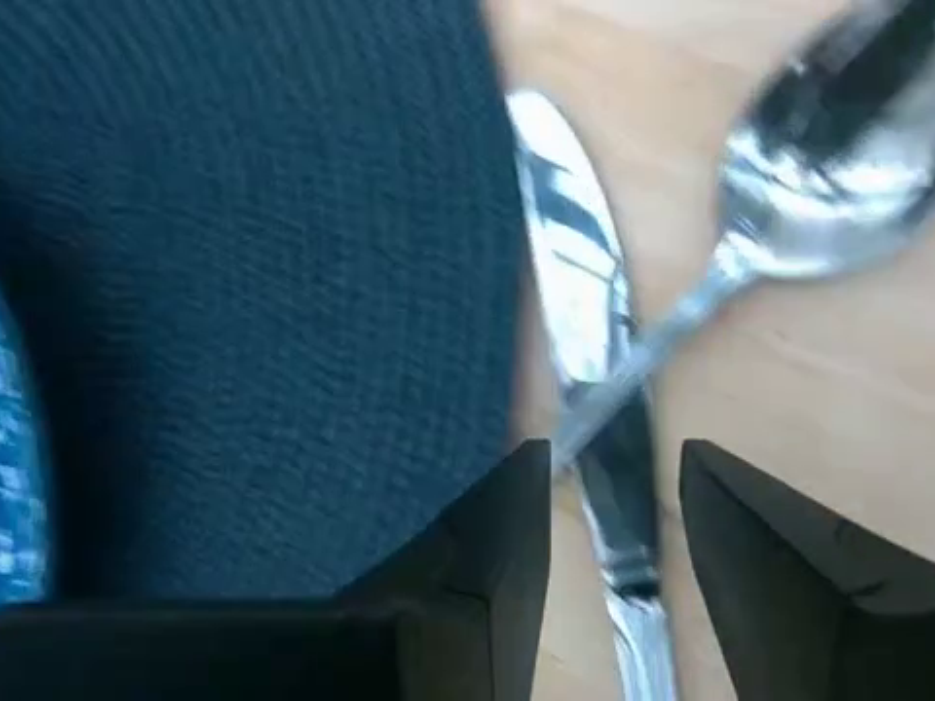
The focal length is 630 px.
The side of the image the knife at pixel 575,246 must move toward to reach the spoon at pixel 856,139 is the right.
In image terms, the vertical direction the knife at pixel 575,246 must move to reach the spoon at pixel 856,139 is up.
